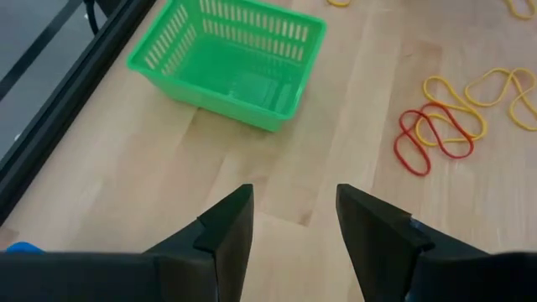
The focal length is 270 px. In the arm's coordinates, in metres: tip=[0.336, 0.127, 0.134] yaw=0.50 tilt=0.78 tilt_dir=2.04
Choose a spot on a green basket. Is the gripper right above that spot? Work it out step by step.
Green basket: pixel (224, 53)
Where the gripper would land: (278, 242)
Offset right in the picture ~ -0.059 m
Offset up in the picture ~ 0.199 m
Picture right, in the arm's axes = (cos(yaw), sin(yaw)) = (cos(0.50), sin(0.50)) = (0.878, 0.479)
Picture up, in the arm's axes = (-sin(yaw), cos(yaw)) = (-0.479, 0.878)
Move = offset right * picture right + offset up * picture up = -0.059 * (0.878, 0.479) + 0.199 * (-0.479, 0.878) = (-0.147, 0.146) m
Target = tip + move = (0.336, 0.127) + (-0.147, 0.146) = (0.189, 0.273) m
Length of the move = sqrt((-0.147)**2 + 0.146**2) = 0.207 m
Lined up (within 0.02 m)? 0.207 >= 0.02, so no
